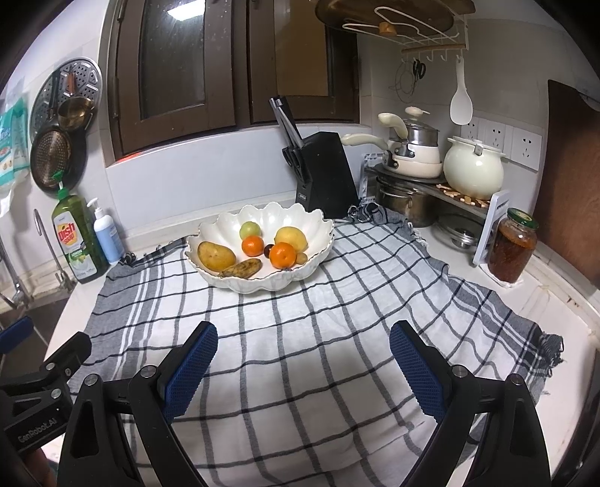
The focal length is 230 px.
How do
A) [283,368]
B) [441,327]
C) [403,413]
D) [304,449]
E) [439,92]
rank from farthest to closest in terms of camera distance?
[439,92] → [441,327] → [283,368] → [403,413] → [304,449]

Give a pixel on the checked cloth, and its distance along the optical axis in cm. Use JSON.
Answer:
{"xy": [300, 337], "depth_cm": 30.5}

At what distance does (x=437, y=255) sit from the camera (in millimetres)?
463

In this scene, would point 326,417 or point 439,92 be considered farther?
point 439,92

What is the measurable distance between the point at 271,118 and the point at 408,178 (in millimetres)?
410

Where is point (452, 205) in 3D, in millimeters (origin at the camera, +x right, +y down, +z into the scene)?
(414, -145, 536)

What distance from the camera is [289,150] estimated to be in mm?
496

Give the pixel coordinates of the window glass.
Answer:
[176,11]

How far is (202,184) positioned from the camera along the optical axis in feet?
1.779

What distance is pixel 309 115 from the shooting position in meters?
0.610

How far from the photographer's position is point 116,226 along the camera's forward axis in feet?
1.592

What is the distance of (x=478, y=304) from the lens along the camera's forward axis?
11.99 inches

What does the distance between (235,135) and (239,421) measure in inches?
23.09

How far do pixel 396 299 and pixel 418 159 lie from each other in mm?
364

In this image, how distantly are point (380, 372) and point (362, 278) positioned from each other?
19.1cm

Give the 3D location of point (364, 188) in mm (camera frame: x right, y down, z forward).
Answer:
(184, -207, 659)

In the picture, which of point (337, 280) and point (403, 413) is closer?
point (403, 413)

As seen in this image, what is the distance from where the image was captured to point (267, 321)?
0.331 metres

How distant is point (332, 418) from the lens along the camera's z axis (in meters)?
0.206
